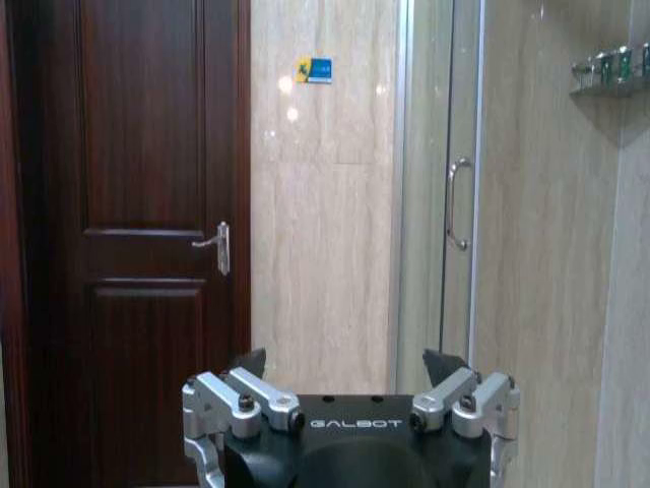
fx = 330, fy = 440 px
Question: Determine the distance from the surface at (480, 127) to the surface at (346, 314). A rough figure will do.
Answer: That's roughly 68 centimetres.

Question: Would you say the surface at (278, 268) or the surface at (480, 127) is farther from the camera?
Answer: The surface at (278, 268) is the farther one.

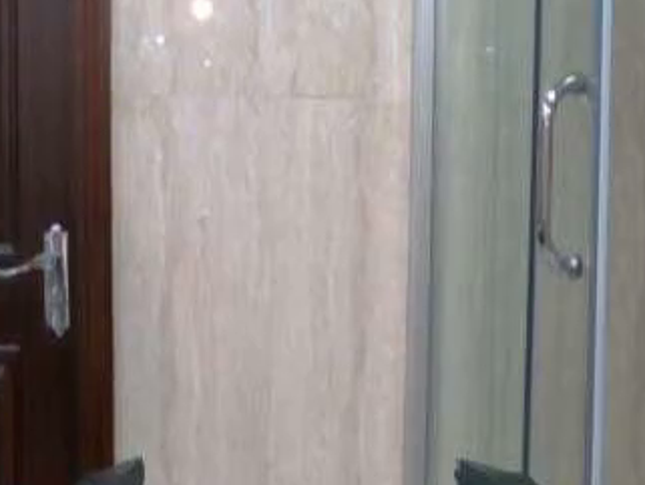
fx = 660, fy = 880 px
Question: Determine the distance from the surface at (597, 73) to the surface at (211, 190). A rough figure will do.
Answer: That's roughly 62 centimetres.

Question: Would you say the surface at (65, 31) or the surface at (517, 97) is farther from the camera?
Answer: The surface at (65, 31) is the farther one.

